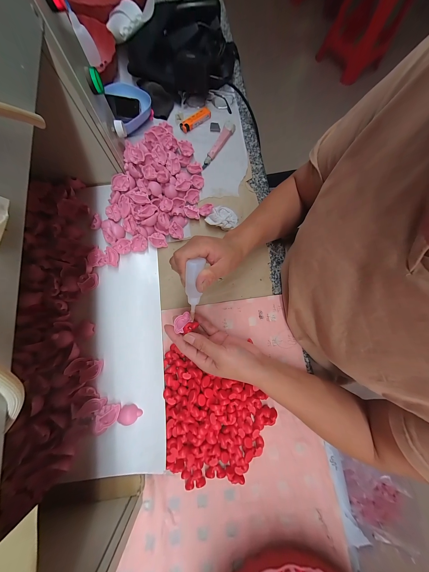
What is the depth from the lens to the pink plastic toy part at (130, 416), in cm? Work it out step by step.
Edges: (136, 405), (119, 423)
True size across the view ≈ 4.0 cm
Apparent size = √((136 - 119)² + (423 - 405)²) = 25 px
Focal length ≈ 180 px
Depth = focal length · true size / apparent size = 180 · 4.0 / 25 = 28.8 cm
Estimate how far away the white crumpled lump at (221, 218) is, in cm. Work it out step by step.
Edges: (204, 219), (237, 219)
True size across the view ≈ 6.9 cm
Apparent size = 237 - 204 = 33 px
Depth = focal length · true size / apparent size = 180 · 6.9 / 33 = 37.6 cm
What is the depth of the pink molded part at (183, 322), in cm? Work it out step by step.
Edges: (189, 312), (174, 332)
True size across the view ≈ 3.9 cm
Apparent size = √((189 - 174)² + (332 - 312)²) = 25 px
Depth = focal length · true size / apparent size = 180 · 3.9 / 25 = 28.1 cm
